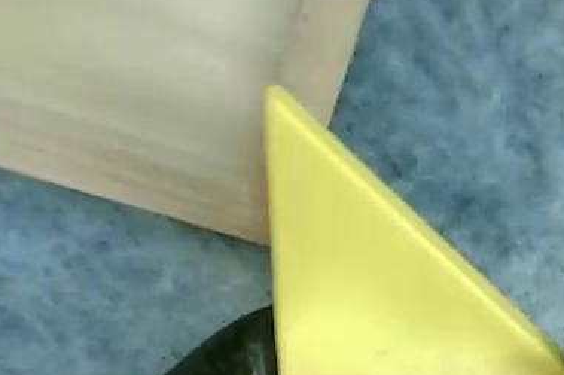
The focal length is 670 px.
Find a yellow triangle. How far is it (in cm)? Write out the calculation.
Position in the image: (414, 371)
Edges: (277, 326), (518, 311)
Size in pixels = √((518 − 277)² + (326 − 311)²) = 241 px
Real size ≈ 3.9 cm
Distance from the camera = focal length × real size / size in pixels = 670 × 3.9 / 241 = 10.8 cm
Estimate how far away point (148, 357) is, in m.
0.137
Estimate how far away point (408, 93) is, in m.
0.120
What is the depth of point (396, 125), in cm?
12.2
